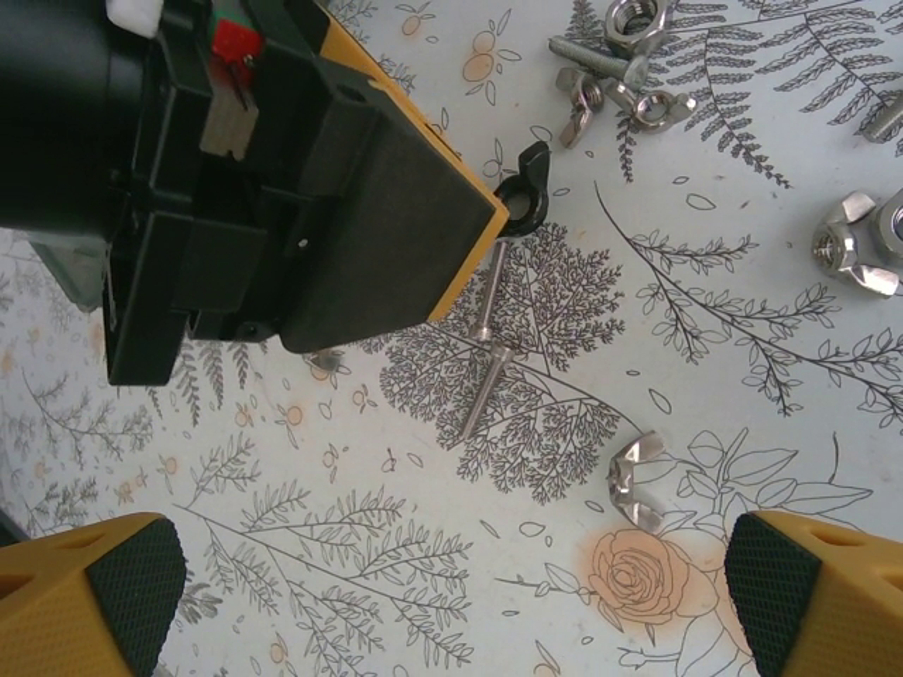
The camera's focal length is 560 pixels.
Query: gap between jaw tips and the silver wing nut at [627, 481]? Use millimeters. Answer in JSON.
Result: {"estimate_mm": 77}
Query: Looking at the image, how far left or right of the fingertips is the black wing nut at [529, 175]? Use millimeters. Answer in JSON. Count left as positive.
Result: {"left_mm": -24}
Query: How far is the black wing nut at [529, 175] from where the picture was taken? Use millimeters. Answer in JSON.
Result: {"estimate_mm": 175}
